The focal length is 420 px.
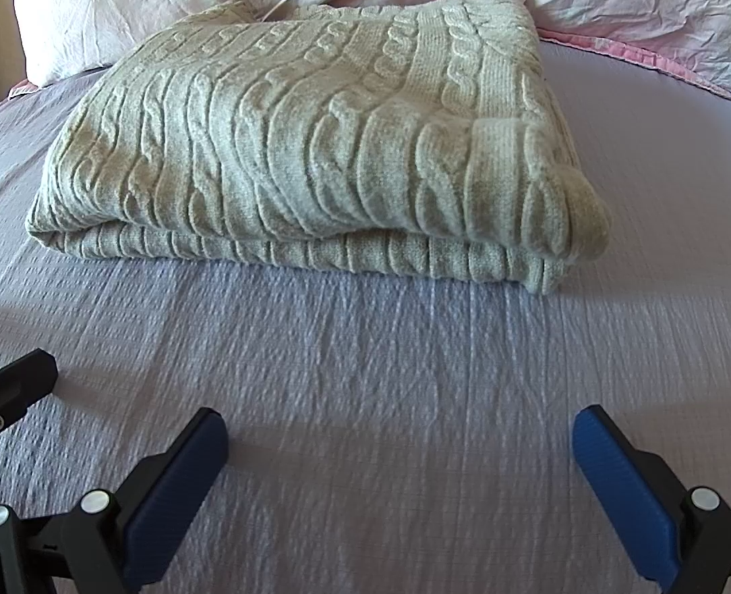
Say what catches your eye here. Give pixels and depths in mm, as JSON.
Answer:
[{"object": "lilac sheet", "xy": [706, 262], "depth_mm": 171}]

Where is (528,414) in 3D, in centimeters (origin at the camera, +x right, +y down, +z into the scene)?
(5.8, 4.2, 13.8)

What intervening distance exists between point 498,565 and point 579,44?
35.6cm

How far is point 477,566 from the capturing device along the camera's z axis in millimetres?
110

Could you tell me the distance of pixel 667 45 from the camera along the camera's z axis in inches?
9.79

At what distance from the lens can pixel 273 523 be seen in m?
0.123

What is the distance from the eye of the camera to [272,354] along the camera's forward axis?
0.157m

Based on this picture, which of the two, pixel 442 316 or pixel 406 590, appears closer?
pixel 406 590

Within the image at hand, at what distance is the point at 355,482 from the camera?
12.8 centimetres

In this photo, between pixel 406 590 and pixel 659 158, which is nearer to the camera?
pixel 406 590

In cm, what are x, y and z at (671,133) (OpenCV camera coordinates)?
(21.1, -11.7, 21.8)

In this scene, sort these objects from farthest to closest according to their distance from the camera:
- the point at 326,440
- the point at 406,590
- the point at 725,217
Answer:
the point at 725,217 → the point at 326,440 → the point at 406,590

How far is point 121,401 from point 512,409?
15.6 centimetres

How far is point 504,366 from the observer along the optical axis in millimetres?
147

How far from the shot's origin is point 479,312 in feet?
0.518

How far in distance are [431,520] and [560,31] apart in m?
0.373

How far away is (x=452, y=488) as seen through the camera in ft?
0.410
